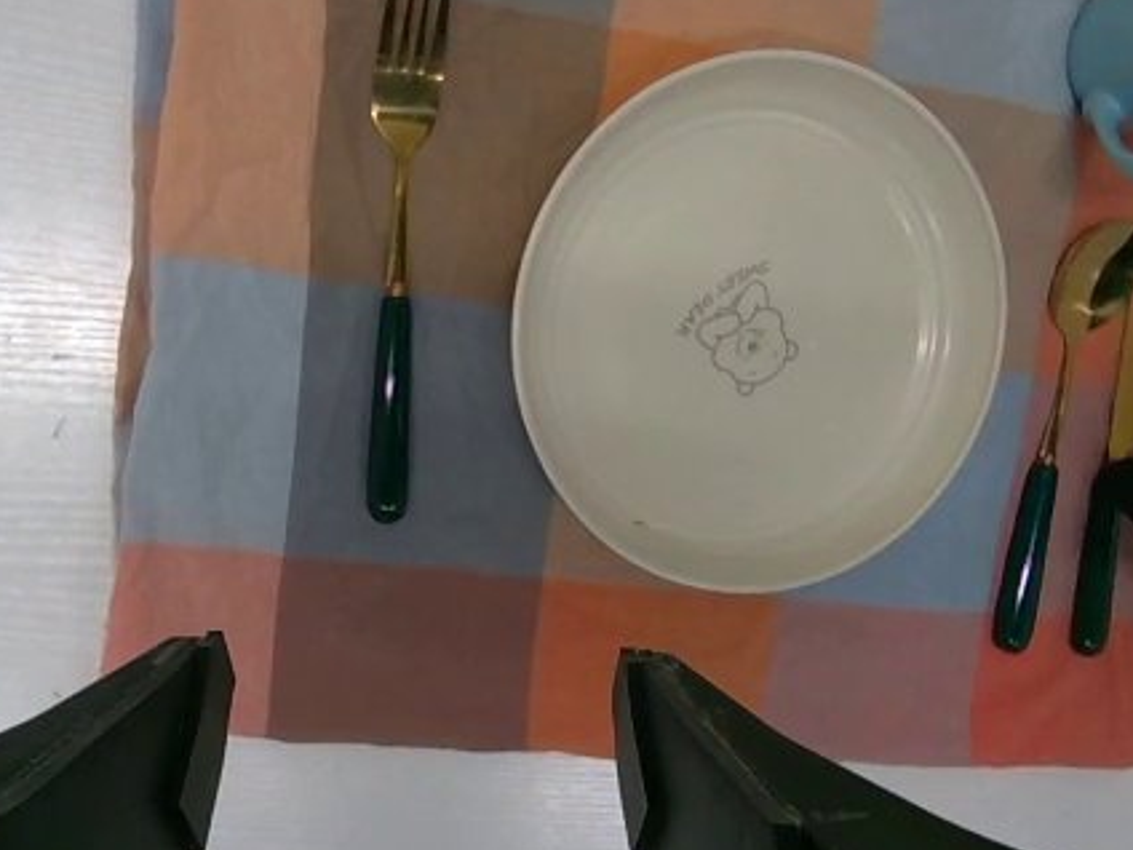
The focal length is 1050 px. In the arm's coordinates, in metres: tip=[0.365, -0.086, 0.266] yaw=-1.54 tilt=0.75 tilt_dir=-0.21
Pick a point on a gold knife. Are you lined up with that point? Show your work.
Gold knife: pixel (1102, 543)
Spot straight below the gripper: (299, 493)
Gap right in the image ≈ 0.345 m
Gap up in the image ≈ -0.028 m
Image right, in the arm's axes = (cos(yaw), sin(yaw)) = (cos(-1.54), sin(-1.54)) = (0.031, -1.000)
Image up, in the arm's axes = (-sin(yaw), cos(yaw)) = (1.000, 0.031)
Move = gap right * image right + gap up * image up = 0.345 * (0.031, -1.000) + (-0.028) * (1.000, 0.031) = (-0.017, -0.346) m
Goal = tip + move = (0.365, -0.086) + (-0.017, -0.346) = (0.348, -0.432) m
Length of the move = sqrt((-0.017)^2 + (-0.346)^2) = 0.346 m
Lined up (within 0.02 m)? 0.346 >= 0.02, so no
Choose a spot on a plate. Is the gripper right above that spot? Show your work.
Plate: pixel (757, 327)
Spot straight below the gripper: (299, 493)
Gap right in the image ≈ 0.178 m
Gap up in the image ≈ 0.062 m
Image right, in the arm's axes = (cos(yaw), sin(yaw)) = (cos(-1.54), sin(-1.54)) = (0.031, -1.000)
Image up, in the arm's axes = (-sin(yaw), cos(yaw)) = (1.000, 0.031)
Move = gap right * image right + gap up * image up = 0.178 * (0.031, -1.000) + 0.062 * (1.000, 0.031) = (0.068, -0.176) m
Goal = tip + move = (0.365, -0.086) + (0.068, -0.176) = (0.433, -0.262) m
Length of the move = sqrt(0.068^2 + (-0.176)^2) = 0.189 m
Lined up (within 0.02 m)? 0.189 >= 0.02, so no
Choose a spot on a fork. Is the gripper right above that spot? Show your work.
Fork: pixel (412, 36)
Spot straight below the gripper: (299, 493)
Gap right in the image ≈ 0.041 m
Gap up in the image ≈ 0.157 m
Image right, in the arm's axes = (cos(yaw), sin(yaw)) = (cos(-1.54), sin(-1.54)) = (0.031, -1.000)
Image up, in the arm's axes = (-sin(yaw), cos(yaw)) = (1.000, 0.031)
Move = gap right * image right + gap up * image up = 0.041 * (0.031, -1.000) + 0.157 * (1.000, 0.031) = (0.158, -0.036) m
Goal = tip + move = (0.365, -0.086) + (0.158, -0.036) = (0.523, -0.122) m
Length of the move = sqrt(0.158^2 + (-0.036)^2) = 0.162 m
Lined up (within 0.02 m)? 0.162 >= 0.02, so no
